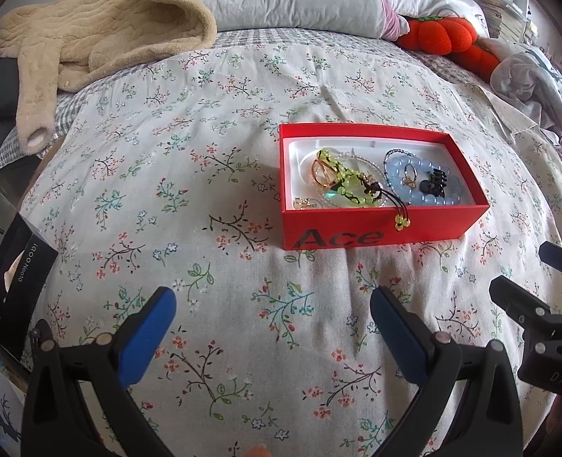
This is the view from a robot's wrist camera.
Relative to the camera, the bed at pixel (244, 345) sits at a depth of 6 in.
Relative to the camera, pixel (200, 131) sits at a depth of 10 in.
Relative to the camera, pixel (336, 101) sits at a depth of 12 in.
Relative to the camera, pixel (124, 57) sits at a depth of 14 in.
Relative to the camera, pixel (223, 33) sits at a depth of 18 in.
